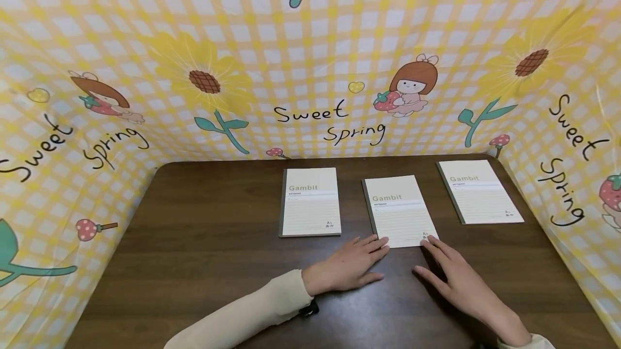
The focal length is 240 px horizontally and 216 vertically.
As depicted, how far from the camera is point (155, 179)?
0.690 m

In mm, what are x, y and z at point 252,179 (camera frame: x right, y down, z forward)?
(-195, 14, 676)

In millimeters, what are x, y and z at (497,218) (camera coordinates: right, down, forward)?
(425, 116, 566)

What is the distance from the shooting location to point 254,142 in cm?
63.2

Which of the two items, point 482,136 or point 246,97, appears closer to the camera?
point 246,97

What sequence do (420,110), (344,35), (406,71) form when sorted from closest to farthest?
(344,35) → (406,71) → (420,110)

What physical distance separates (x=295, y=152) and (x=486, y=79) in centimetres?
47.5

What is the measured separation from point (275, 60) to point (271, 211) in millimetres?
380

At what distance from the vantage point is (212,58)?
0.397 metres

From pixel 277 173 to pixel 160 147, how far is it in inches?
13.17

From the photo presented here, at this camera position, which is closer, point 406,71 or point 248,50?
point 248,50

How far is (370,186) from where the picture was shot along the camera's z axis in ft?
2.081

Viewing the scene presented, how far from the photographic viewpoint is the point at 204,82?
0.450m

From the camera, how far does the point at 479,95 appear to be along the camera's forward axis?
1.692ft

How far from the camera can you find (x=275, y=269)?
1.720 ft

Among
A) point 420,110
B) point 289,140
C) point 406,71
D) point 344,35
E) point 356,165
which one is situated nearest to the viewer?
point 344,35

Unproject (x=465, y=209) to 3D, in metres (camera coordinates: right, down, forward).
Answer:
(0.358, 0.095, 0.585)

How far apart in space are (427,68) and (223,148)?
53.1 centimetres

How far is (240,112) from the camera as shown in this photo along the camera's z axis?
52.3cm

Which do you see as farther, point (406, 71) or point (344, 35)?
point (406, 71)

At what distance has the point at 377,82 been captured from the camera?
46.8cm

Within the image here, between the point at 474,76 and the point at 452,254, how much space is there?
0.396m

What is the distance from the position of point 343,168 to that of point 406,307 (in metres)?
0.387
